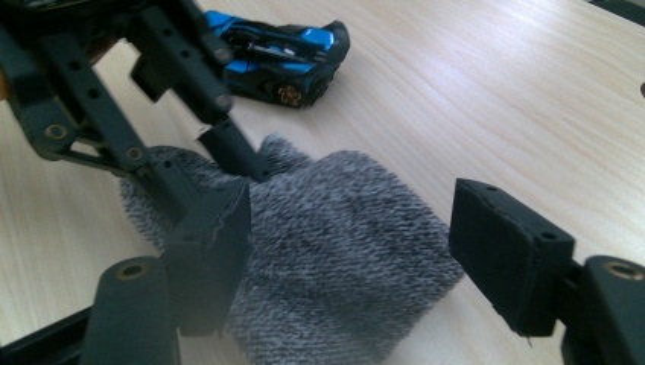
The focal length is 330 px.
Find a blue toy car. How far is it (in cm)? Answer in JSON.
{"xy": [289, 57], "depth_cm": 22.7}
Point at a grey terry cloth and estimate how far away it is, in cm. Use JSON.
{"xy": [352, 269], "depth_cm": 12.8}
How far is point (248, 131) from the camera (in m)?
0.227
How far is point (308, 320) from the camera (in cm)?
13.4
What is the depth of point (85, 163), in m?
0.113
